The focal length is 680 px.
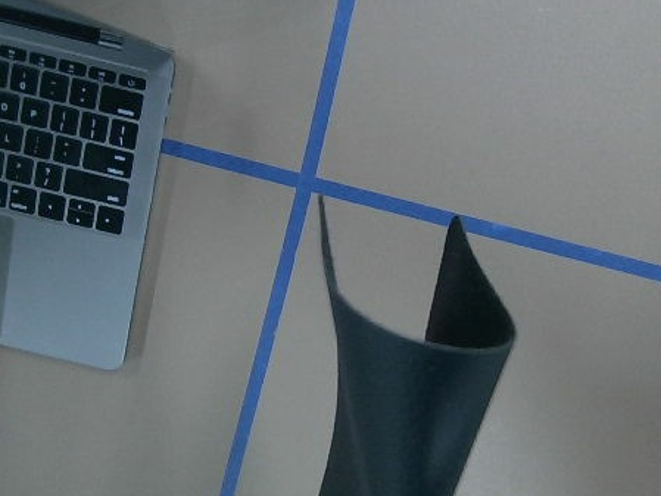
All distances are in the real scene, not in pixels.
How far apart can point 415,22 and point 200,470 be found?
1.095 feet

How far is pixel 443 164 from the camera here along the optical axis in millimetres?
430

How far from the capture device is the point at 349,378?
0.135 metres

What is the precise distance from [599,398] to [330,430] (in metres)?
0.184

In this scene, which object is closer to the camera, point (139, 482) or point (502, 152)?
point (502, 152)

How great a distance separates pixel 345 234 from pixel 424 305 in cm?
7.0

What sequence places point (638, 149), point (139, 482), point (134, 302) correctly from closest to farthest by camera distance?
point (638, 149) → point (134, 302) → point (139, 482)

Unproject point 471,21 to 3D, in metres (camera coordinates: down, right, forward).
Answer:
(-0.136, 0.085, 0.414)

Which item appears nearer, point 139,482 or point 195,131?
point 195,131

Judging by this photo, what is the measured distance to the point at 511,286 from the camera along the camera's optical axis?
0.441 m

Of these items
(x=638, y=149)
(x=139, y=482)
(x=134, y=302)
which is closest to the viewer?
(x=638, y=149)

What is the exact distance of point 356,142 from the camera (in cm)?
43.1

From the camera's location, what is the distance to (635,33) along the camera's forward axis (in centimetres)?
40.9

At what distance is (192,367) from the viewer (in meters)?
0.465

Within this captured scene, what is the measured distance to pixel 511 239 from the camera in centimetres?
43.5

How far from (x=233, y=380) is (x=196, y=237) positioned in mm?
102

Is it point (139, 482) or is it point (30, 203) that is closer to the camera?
point (30, 203)

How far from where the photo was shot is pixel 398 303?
1.469ft

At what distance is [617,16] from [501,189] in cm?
12.1

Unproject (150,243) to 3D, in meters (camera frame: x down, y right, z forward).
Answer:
(-0.003, -0.119, 0.451)

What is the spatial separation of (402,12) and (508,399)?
0.260 m

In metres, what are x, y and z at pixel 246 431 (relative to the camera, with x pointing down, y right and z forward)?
(0.129, -0.059, 0.472)

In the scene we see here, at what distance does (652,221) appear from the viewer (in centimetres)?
42.8
